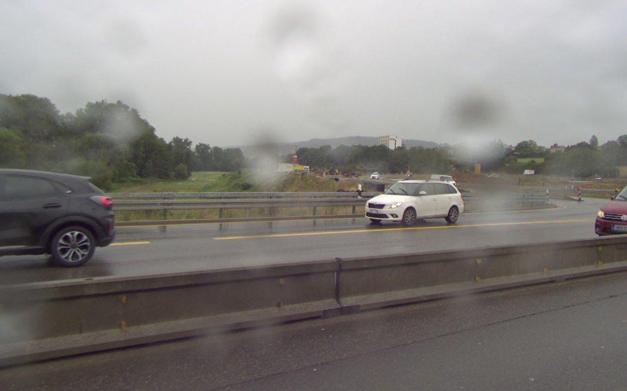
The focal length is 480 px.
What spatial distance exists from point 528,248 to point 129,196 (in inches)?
251

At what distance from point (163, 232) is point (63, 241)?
813 centimetres

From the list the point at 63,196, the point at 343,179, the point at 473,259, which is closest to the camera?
the point at 473,259

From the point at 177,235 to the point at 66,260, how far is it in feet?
26.6

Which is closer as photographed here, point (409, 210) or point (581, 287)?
point (581, 287)

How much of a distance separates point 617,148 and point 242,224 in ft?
38.0

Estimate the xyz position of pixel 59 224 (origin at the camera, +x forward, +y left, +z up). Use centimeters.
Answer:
(749, 406, -44)

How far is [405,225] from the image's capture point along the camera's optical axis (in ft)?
52.3

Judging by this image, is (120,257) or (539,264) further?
(120,257)

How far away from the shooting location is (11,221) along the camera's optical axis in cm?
708

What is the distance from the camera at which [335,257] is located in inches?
207

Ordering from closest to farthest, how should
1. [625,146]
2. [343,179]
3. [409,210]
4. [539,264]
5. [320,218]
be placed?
[539,264]
[625,146]
[409,210]
[320,218]
[343,179]

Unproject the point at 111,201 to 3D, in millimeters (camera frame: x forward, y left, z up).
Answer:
(7838, 3369, -89)

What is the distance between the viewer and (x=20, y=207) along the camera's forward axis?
23.4 ft

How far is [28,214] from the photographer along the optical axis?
7.20 m

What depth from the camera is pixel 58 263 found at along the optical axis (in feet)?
24.9

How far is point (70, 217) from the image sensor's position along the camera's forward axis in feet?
24.6

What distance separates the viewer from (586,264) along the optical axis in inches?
310

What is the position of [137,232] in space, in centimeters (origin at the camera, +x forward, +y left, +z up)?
(809, 301, -61)

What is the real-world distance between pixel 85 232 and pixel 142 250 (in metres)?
1.51

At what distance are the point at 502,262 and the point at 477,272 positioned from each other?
63 centimetres

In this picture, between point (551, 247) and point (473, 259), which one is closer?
point (473, 259)

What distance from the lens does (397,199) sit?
16.1 metres
